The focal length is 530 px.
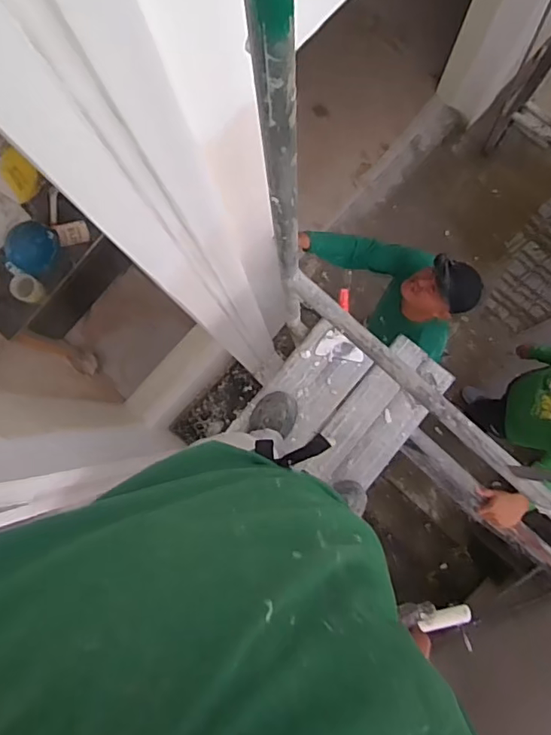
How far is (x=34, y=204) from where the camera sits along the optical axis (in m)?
2.52

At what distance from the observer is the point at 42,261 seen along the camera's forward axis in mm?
2468

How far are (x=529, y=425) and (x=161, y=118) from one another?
6.342 feet

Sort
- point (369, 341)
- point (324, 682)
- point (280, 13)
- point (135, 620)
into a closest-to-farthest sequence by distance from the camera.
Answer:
point (135, 620) < point (324, 682) < point (280, 13) < point (369, 341)

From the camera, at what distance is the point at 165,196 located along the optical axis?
3.093ft

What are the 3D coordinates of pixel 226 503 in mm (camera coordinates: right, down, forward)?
(-35, 99, 388)

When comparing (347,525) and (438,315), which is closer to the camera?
(347,525)

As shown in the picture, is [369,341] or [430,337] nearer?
[369,341]

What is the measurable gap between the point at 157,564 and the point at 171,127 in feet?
2.32

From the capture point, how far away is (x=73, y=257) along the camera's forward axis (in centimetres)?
256.7

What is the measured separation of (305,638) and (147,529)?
0.342ft

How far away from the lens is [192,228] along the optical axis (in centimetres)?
113.6

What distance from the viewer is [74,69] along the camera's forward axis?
581 mm

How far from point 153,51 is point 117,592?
646 millimetres

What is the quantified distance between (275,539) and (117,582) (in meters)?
0.13

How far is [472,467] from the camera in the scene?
1532 mm

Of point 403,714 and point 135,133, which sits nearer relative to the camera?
point 403,714

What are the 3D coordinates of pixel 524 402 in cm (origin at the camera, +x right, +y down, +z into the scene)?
(103.5, 14.6, 221.4)

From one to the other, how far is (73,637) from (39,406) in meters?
1.86

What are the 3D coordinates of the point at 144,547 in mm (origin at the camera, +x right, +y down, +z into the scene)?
(-68, 94, 277)

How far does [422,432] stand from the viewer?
5.131 feet

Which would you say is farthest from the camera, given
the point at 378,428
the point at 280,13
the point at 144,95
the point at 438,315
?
the point at 438,315

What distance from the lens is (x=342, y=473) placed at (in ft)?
5.14
